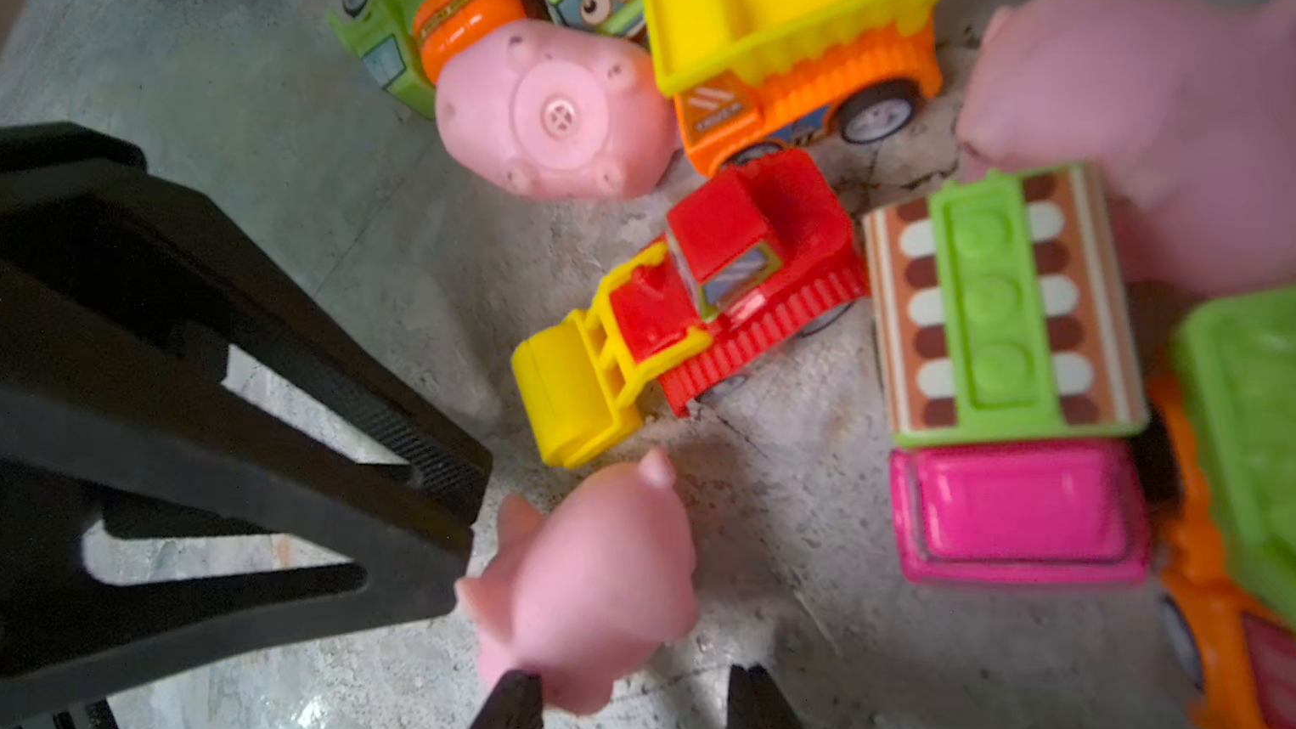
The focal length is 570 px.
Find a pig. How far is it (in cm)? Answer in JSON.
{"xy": [589, 582], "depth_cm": 9.4}
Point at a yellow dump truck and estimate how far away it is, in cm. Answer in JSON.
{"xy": [792, 1], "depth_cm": 8.7}
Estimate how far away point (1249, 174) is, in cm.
5.9
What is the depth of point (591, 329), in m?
0.11
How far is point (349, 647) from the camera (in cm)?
14.6
